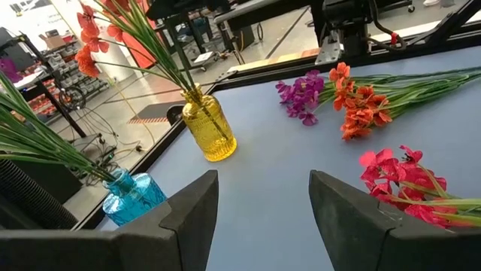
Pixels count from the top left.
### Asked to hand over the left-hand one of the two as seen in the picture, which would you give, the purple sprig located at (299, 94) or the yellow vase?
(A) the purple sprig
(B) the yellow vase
B

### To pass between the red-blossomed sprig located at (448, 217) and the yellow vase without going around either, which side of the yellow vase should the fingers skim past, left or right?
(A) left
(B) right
B

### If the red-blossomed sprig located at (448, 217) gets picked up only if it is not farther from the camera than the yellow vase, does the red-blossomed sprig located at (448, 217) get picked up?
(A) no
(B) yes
B

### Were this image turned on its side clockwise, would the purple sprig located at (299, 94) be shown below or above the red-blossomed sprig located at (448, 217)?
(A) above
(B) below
A

